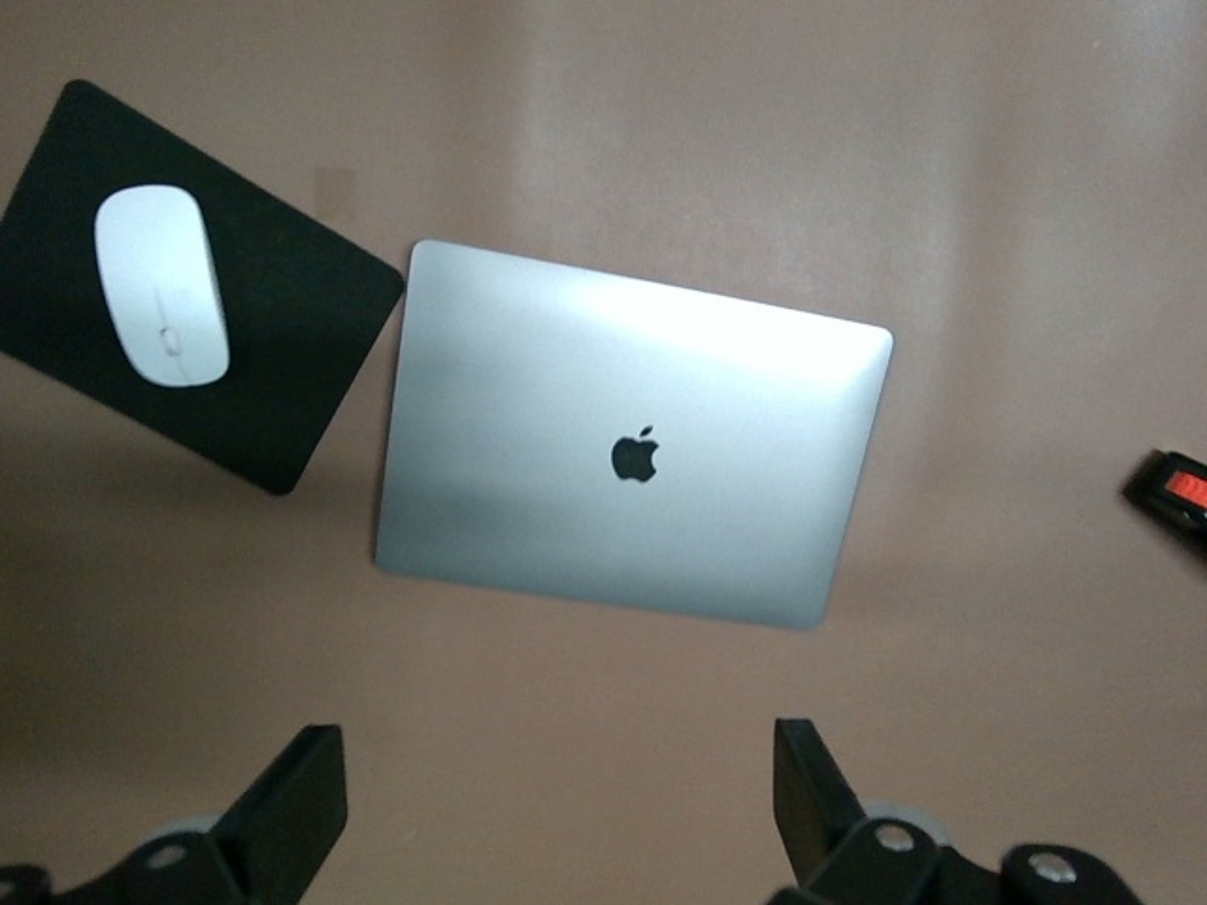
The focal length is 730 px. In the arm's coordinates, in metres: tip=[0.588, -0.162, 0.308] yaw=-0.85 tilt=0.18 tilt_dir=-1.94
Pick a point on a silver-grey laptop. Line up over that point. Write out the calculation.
Silver-grey laptop: at (547, 376)
Where the gripper would land: (552, 443)
Gap right in the image ≈ -0.002 m
Gap up in the image ≈ 0.042 m
Image right, in the arm's axes = (cos(yaw), sin(yaw)) = (cos(-0.85), sin(-0.85)) = (0.660, -0.751)
Image up, in the arm's axes = (-sin(yaw), cos(yaw)) = (0.751, 0.660)
Move = gap right × image right + gap up × image up = -0.002 × (0.660, -0.751) + 0.042 × (0.751, 0.660) = (0.030, 0.029) m
Goal = tip + move = (0.588, -0.162) + (0.030, 0.029) = (0.618, -0.133) m
Length of the move = √(0.030² + 0.029²) = 0.042 m
Lined up already (within 0.02 m)? 0.042 ≥ 0.02, so no
